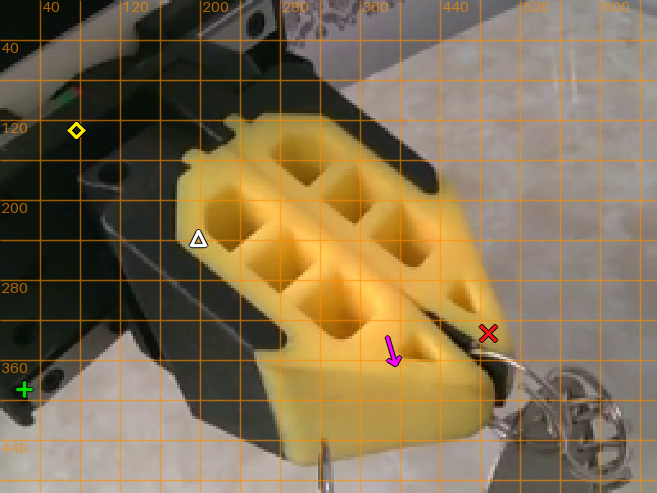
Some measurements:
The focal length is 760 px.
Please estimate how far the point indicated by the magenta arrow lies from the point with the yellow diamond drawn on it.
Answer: 7 centimeters
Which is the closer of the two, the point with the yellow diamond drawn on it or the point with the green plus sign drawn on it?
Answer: The point with the yellow diamond drawn on it
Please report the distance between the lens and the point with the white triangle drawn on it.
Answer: 12 centimeters
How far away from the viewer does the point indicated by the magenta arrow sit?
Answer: 12 centimeters
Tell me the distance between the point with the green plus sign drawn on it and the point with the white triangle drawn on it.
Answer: 6 centimeters
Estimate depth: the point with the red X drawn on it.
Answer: 13 centimeters
